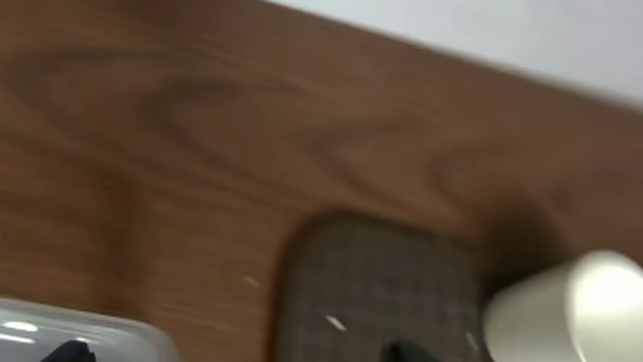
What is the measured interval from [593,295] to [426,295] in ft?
0.31

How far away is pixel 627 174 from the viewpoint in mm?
511

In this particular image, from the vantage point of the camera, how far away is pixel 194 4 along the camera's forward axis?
0.40 meters

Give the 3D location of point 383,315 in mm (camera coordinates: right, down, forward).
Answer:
(37, 85, 383)

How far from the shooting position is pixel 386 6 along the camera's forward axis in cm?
43.3

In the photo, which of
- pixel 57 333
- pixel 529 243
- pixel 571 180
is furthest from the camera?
pixel 571 180

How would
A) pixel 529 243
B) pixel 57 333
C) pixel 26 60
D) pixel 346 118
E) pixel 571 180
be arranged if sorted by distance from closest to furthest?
pixel 57 333, pixel 26 60, pixel 346 118, pixel 529 243, pixel 571 180

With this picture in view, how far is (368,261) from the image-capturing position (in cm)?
39.1

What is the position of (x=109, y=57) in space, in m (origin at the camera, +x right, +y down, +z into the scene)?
(-0.136, -0.080, 0.361)

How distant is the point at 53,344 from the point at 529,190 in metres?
0.35

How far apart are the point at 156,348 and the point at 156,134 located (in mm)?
129

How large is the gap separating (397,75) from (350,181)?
0.10 meters

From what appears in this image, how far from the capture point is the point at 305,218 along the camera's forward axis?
15.07 inches

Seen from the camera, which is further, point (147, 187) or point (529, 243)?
point (529, 243)

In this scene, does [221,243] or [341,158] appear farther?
[341,158]

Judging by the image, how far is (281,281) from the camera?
0.36 metres

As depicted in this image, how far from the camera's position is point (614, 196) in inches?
19.57

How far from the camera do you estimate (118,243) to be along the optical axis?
0.33m

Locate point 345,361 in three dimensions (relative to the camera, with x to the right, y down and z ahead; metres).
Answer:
(0.013, 0.108, 0.364)

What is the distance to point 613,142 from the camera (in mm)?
517

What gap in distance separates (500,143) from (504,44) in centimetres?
7.8

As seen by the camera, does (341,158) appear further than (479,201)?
No

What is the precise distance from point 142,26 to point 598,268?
1.025ft
